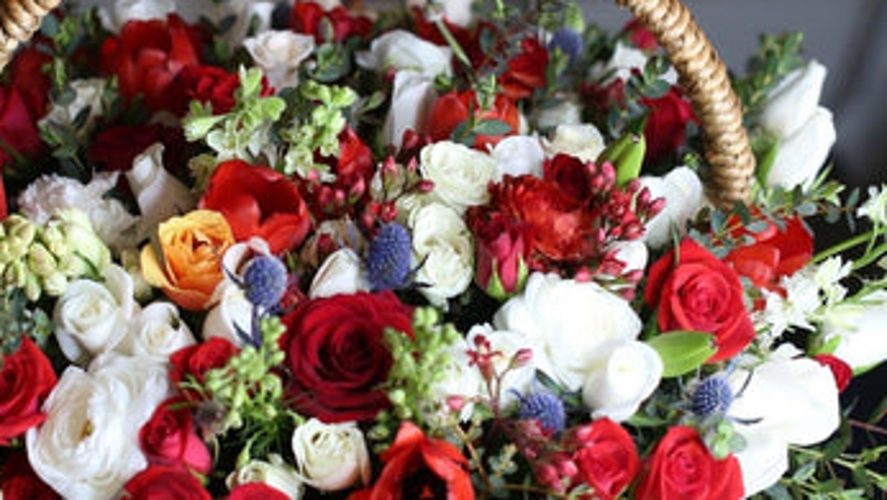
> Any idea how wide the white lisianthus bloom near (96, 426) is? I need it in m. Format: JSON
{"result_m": 0.065}
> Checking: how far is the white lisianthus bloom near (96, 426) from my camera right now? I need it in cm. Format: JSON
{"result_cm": 113.6}
